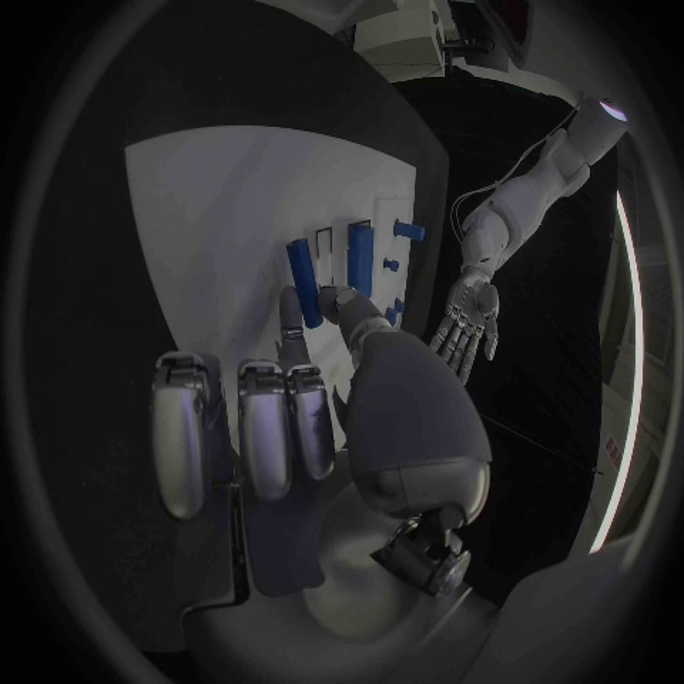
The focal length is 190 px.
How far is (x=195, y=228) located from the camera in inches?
3.43

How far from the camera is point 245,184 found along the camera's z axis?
0.336ft

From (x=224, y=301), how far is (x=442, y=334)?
13.81 inches

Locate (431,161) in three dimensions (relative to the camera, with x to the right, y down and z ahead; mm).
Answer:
(227, -350, 355)

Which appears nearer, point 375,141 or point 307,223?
point 307,223

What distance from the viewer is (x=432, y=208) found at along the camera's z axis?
1.412 feet

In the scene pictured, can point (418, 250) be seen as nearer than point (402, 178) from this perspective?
No

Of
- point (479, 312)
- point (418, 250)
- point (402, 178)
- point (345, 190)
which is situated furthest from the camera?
point (418, 250)

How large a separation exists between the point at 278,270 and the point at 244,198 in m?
0.051

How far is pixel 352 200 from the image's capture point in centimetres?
18.6

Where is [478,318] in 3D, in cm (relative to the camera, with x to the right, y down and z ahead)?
(28.1, -3.7, 32.2)

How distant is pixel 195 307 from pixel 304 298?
2.97 inches

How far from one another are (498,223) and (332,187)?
0.371m

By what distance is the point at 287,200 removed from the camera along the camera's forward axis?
0.426 feet

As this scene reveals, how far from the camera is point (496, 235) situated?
289 mm

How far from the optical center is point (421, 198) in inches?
13.78

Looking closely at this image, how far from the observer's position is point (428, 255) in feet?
1.606

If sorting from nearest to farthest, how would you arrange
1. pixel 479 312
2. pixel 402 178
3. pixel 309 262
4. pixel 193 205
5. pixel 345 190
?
pixel 193 205
pixel 309 262
pixel 345 190
pixel 402 178
pixel 479 312

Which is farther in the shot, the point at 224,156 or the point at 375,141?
the point at 375,141

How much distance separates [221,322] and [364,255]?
134 mm

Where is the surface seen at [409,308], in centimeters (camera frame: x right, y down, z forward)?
(18.1, -6.6, 45.9)

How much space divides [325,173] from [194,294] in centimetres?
13.6

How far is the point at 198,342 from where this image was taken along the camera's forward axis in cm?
10.6
